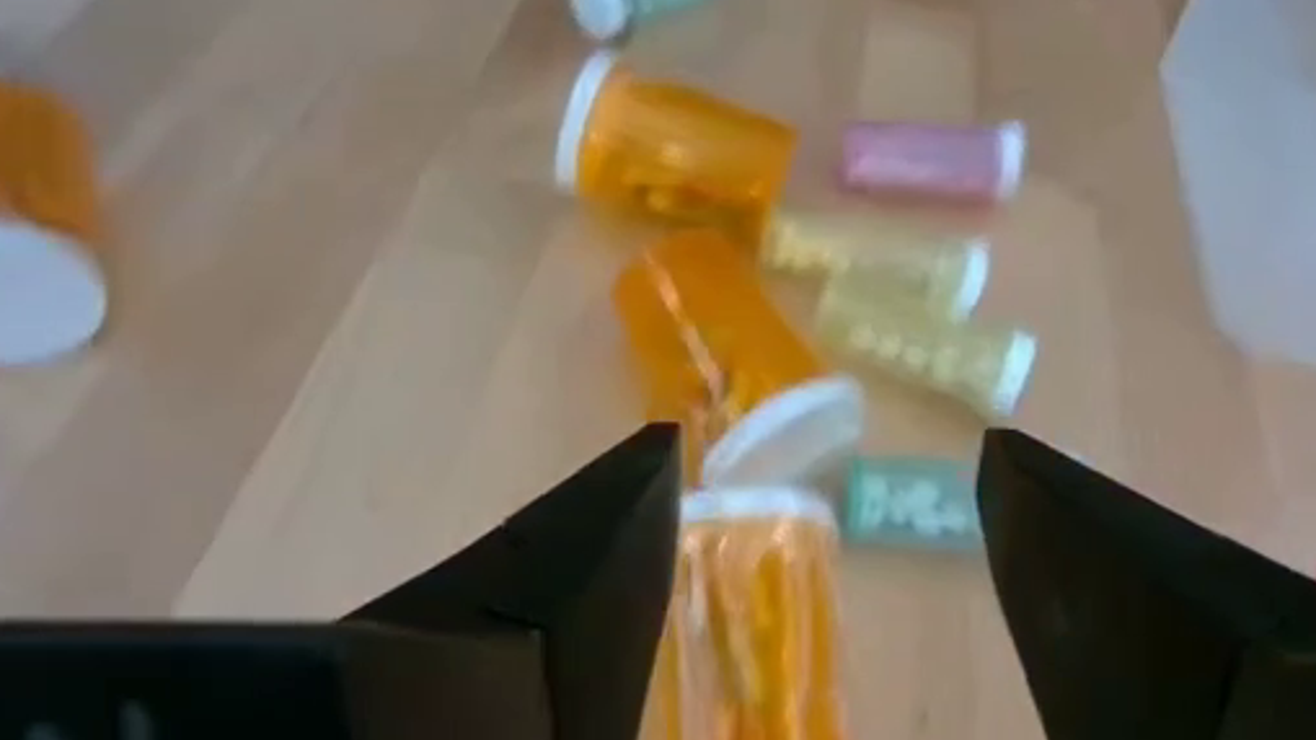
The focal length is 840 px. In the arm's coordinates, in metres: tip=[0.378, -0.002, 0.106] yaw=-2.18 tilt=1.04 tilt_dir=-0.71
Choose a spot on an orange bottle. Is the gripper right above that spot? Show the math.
Orange bottle: pixel (748, 624)
Where the gripper would land: (750, 651)
Offset right in the image ≈ 0.000 m
Offset up in the image ≈ 0.006 m
Image right, in the arm's axes = (cos(yaw), sin(yaw)) = (cos(-2.18), sin(-2.18)) = (-0.572, -0.820)
Image up, in the arm's axes = (-sin(yaw), cos(yaw)) = (0.820, -0.572)
Move = offset right × image right + offset up × image up = 0.000 × (-0.572, -0.820) + 0.006 × (0.820, -0.572) = (0.005, -0.003) m
Target = tip + move = (0.378, -0.002) + (0.005, -0.003) = (0.383, -0.005) m
Length of the move = √(0.005² + (-0.003)²) = 0.006 m
Lined up (within 0.02 m)? 0.006 < 0.02, so yes
